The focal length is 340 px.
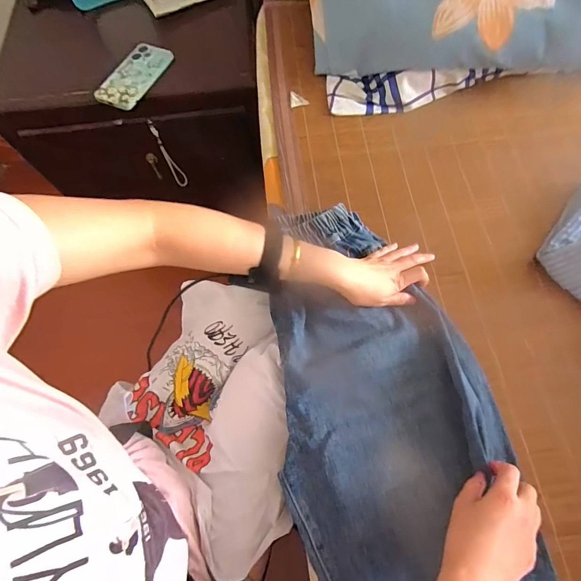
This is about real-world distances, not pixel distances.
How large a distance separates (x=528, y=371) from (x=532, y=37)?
1.673 feet

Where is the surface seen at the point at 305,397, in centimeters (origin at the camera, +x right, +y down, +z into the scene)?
(2.1, 13.3, 41.6)

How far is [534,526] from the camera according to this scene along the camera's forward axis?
0.297 m

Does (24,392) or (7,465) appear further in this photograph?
(24,392)

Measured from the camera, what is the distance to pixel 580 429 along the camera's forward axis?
39.4 cm

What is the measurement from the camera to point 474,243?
51.8 centimetres

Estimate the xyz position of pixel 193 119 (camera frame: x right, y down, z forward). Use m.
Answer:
(-0.190, -0.344, 0.737)

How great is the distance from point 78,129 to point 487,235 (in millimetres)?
794

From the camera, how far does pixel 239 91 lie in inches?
27.30

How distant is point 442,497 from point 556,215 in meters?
0.451

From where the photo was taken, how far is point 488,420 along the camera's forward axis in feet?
1.257

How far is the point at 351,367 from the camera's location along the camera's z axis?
1.393 ft

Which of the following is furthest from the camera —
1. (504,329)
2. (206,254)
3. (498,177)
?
(498,177)

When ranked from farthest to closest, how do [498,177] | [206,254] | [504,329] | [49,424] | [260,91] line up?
1. [260,91]
2. [498,177]
3. [504,329]
4. [206,254]
5. [49,424]

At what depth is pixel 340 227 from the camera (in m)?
0.497

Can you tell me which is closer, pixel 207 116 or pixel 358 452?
pixel 358 452

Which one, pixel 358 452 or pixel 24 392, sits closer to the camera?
pixel 24 392

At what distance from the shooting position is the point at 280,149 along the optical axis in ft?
2.011

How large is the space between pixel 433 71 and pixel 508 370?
0.505 meters

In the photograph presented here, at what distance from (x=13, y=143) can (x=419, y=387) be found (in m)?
0.886

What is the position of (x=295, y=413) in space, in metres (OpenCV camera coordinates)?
(0.009, 0.152, 0.415)

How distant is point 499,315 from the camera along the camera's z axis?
46.9cm

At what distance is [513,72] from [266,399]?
71.3 cm
